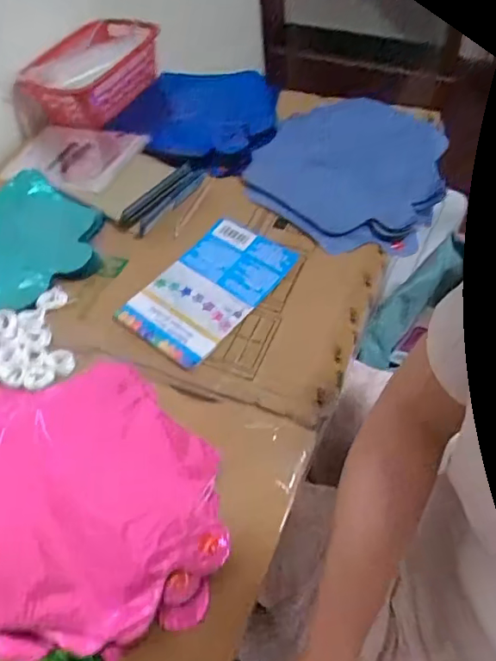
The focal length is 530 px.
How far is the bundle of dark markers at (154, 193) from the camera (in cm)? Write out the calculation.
Endpoints: (119, 225), (193, 167)
Physical size ≈ 12.0 cm
Apparent size = √((193 − 119)² + (225 − 167)²) = 94 px
Distance = focal length × physical size ÷ apparent size = 530 × 12.0 ÷ 94 = 67.7 cm
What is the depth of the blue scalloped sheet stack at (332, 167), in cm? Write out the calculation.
Endpoints: (242, 176), (442, 177)
Physical size ≈ 27.0 cm
Apparent size = √((442 − 242)² + (177 − 176)²) = 200 px
Distance = focal length × physical size ÷ apparent size = 530 × 27.0 ÷ 200 = 71.5 cm
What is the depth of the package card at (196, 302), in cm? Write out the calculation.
Endpoints: (260, 235), (151, 345)
Physical size ≈ 17.1 cm
Apparent size = √((260 − 151)² + (345 − 235)²) = 155 px
Distance = focal length × physical size ÷ apparent size = 530 × 17.1 ÷ 155 = 58.5 cm
